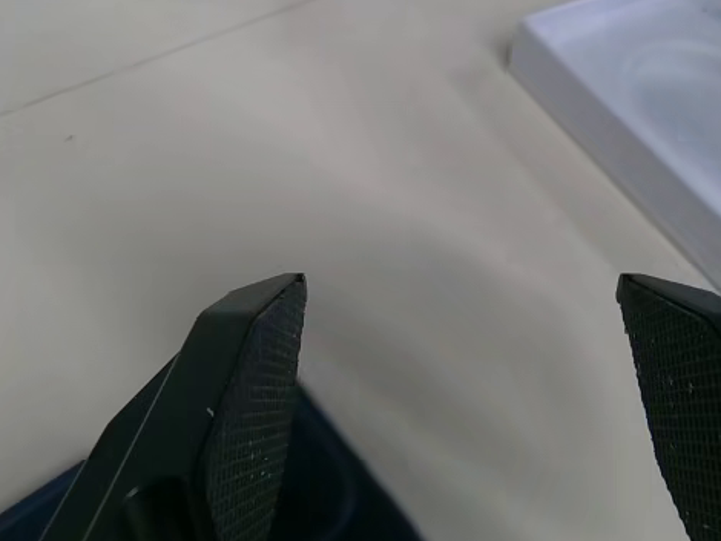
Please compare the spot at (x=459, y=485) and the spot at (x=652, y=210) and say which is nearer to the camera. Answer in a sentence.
I'd say the spot at (x=459, y=485).
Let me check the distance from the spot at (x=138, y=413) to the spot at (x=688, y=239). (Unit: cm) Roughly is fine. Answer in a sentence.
They're about 17 cm apart.
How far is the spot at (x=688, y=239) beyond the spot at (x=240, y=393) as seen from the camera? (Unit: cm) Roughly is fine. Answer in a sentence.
It's 11 cm deeper.
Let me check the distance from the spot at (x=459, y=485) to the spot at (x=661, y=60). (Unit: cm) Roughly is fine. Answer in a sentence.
My estimate is 18 cm.
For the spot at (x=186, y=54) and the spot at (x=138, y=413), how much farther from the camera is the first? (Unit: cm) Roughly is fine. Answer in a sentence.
My estimate is 16 cm.
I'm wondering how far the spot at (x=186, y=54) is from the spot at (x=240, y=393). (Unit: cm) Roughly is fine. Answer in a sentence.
I get 19 cm.
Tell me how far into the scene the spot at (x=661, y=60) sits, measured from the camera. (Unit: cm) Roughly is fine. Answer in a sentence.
Its depth is about 22 cm.
